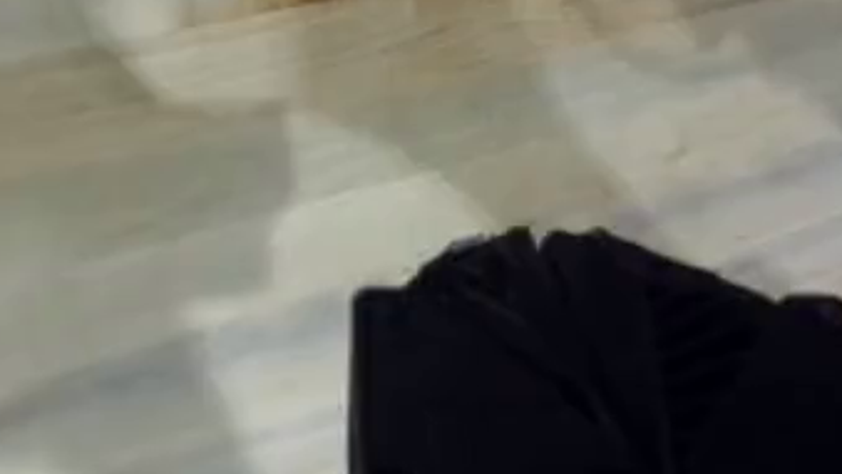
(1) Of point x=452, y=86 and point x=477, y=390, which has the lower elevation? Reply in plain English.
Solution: Point x=452, y=86 is lower.
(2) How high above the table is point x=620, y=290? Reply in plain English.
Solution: Its height is 28.4 centimeters.
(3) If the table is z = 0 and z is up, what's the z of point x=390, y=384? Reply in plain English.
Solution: Its height is 29.4 centimeters.
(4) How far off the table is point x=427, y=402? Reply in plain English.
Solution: It's 29.9 centimeters up.
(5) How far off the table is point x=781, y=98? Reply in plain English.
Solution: It's 0.0 centimeters up.
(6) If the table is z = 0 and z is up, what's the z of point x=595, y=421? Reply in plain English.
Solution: It's 30.8 centimeters up.
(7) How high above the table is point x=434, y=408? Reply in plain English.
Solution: It's 30.0 centimeters up.
